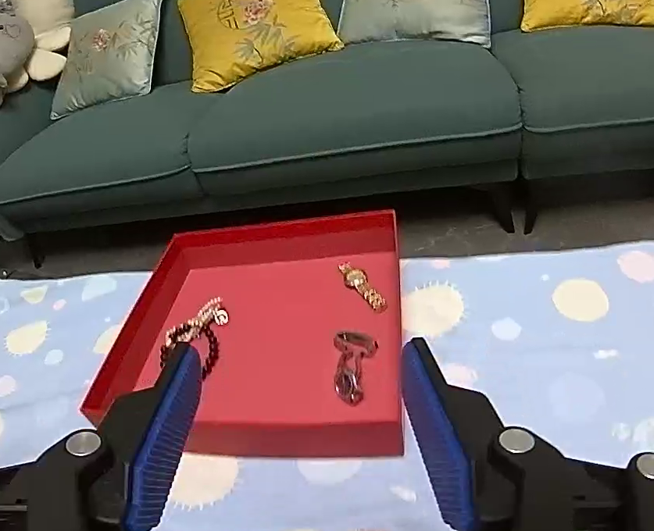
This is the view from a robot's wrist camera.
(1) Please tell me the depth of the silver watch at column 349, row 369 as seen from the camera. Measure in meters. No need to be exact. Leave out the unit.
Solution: 0.36
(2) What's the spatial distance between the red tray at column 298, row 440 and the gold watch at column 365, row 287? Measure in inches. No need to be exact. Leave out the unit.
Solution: 7
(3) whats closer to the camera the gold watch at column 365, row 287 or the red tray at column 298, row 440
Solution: red tray
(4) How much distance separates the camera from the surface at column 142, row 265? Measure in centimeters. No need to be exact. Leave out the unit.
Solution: 130
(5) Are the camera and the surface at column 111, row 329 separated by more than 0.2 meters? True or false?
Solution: true
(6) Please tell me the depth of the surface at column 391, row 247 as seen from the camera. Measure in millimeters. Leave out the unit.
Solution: 488
